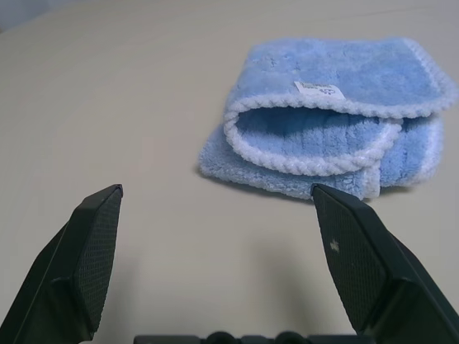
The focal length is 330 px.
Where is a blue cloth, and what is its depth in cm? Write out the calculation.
Position in the image: (335, 115)
Edges: (223, 118), (439, 118)
Apparent span = 439 - 223 = 216 px
Real span: about 11.8 cm
Depth = focal length * real span / apparent span = 330 * 11.8 / 216 = 18.0 cm
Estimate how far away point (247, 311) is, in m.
0.159
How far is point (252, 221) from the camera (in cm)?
20.2
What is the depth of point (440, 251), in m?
0.160
